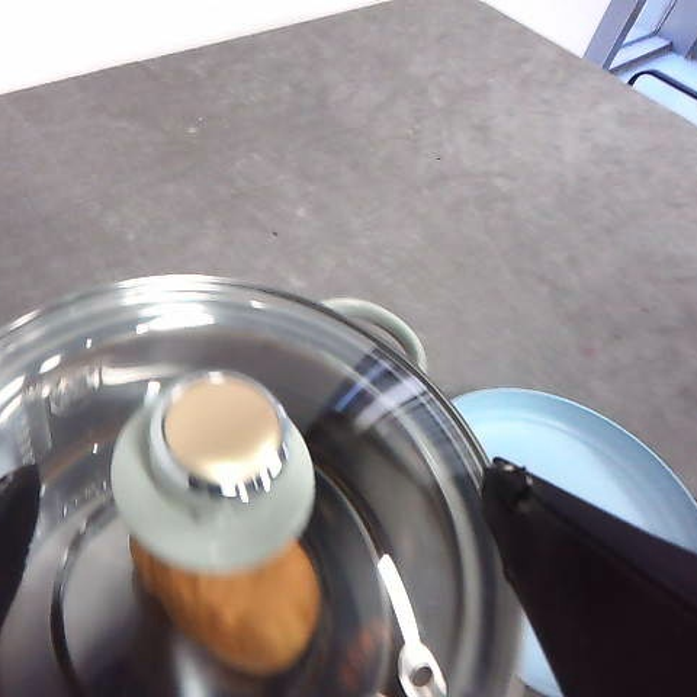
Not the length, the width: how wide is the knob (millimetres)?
66 mm
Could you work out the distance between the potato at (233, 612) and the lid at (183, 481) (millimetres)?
92 mm
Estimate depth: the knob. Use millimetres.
208 mm
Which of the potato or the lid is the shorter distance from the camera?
The lid
